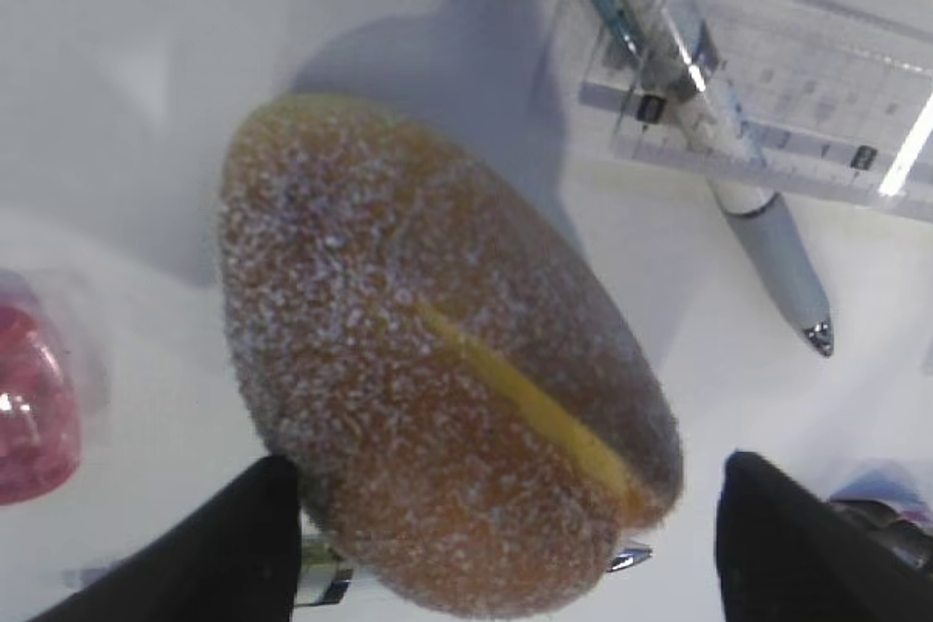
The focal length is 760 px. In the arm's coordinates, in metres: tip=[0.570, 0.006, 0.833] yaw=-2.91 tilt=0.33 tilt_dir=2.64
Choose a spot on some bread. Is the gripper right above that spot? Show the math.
Bread: at (441, 412)
Spot straight below the gripper: (510, 508)
Offset right in the picture ≈ -0.011 m
Offset up in the picture ≈ 0.025 m
Picture right, in the arm's axes = (cos(yaw), sin(yaw)) = (cos(-2.91), sin(-2.91)) = (-0.973, -0.230)
Picture up, in the arm's axes = (-sin(yaw), cos(yaw)) = (0.230, -0.973)
Move = offset right × picture right + offset up × picture up = -0.011 × (-0.973, -0.230) + 0.025 × (0.230, -0.973) = (0.016, -0.022) m
New position = tip + move = (0.570, 0.006) + (0.016, -0.022) = (0.586, -0.016) m
Distance to move = √(0.016² + (-0.022)²) = 0.027 m
Lined up (within 0.02 m)? 0.027 ≥ 0.02, so no
